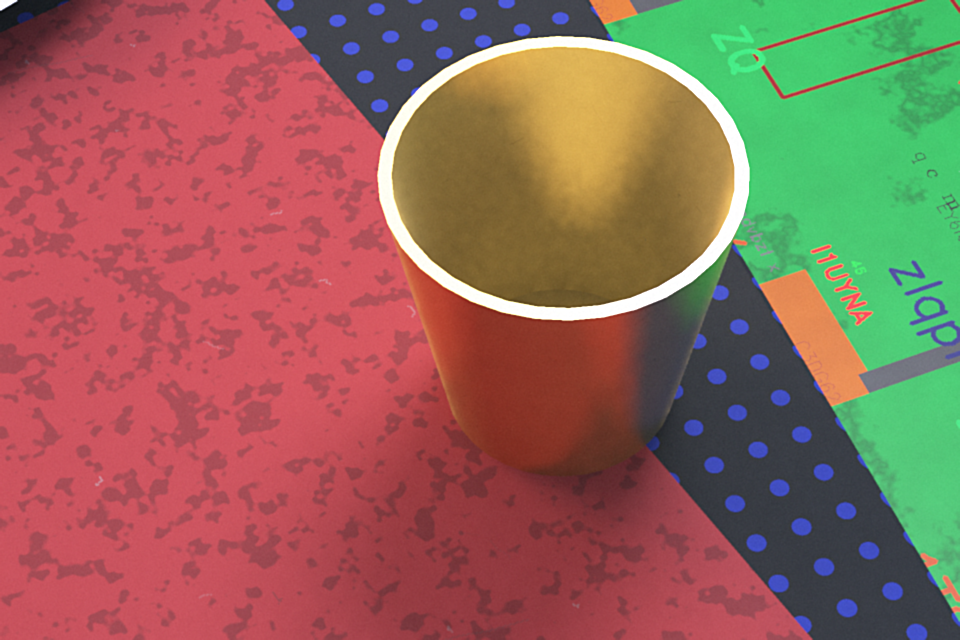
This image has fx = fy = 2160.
Question: Of the two, the surface at (25, 32) and the surface at (620, 134), which is closest to the camera?
Answer: surface at (620, 134)

Question: what is distance between the cup at (562, 226) and the surface at (25, 32)
Measure in inches.
Answer: 7.6

Question: Distance of the cup at (562, 226) from the lens? Measure in inches.
Answer: 22.7

